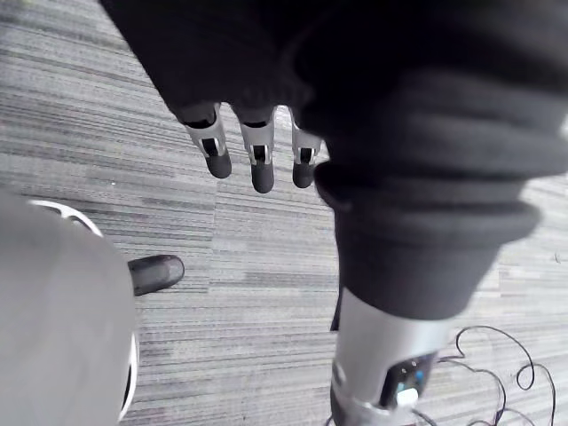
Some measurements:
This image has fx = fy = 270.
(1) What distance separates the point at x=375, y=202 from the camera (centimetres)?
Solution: 6.8 cm, roughly.
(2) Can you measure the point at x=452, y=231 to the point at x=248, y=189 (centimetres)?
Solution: Approximately 61.2 cm.
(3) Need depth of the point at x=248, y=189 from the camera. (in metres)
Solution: Looks like 0.654 m.
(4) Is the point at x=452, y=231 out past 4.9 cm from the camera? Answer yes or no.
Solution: Yes.
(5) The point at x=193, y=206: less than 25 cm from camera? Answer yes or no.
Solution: No.
